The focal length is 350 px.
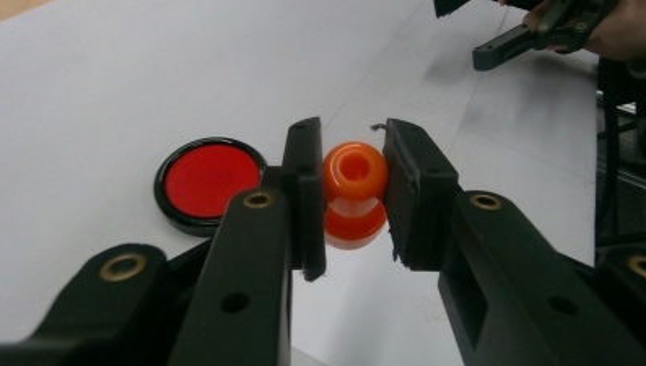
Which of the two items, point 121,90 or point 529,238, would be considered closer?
point 529,238

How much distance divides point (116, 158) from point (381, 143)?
183 millimetres

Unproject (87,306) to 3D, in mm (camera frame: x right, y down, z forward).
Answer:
(-35, 18, 52)

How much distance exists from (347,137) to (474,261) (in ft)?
0.67

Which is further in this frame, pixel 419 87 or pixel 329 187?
pixel 419 87

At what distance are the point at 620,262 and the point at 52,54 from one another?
372 millimetres

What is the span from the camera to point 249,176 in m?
0.22

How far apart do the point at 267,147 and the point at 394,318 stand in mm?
140

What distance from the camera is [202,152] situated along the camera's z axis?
22.7cm

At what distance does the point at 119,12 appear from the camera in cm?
33.1

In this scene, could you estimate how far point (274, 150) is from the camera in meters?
0.25

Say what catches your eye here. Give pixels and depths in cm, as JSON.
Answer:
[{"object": "red disc", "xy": [209, 181], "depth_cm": 21.5}]

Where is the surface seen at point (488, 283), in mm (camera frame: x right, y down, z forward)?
(29, 18, 62)

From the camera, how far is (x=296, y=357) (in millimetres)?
172

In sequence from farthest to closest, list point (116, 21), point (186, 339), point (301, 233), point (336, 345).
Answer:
1. point (116, 21)
2. point (336, 345)
3. point (301, 233)
4. point (186, 339)

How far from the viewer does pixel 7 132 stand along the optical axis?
0.774 feet

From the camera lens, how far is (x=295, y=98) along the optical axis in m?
0.28

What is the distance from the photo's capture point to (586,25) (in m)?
0.23
